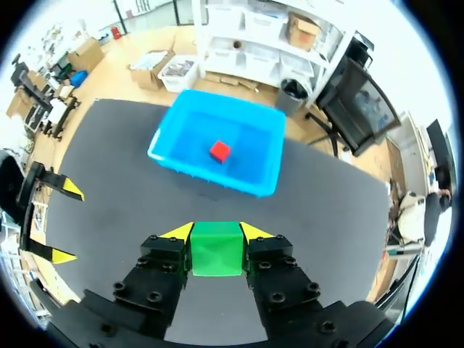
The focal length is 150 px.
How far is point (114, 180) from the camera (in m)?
0.29
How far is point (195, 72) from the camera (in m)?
1.23
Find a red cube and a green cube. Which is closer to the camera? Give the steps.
Red cube: at (219, 151), depth: about 28.6 cm
Green cube: at (215, 250), depth: about 8.8 cm
Comparison: 8.8 < 28.6
Answer: green cube
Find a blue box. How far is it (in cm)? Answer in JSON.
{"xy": [163, 148], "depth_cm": 28.9}
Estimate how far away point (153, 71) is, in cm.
106.8
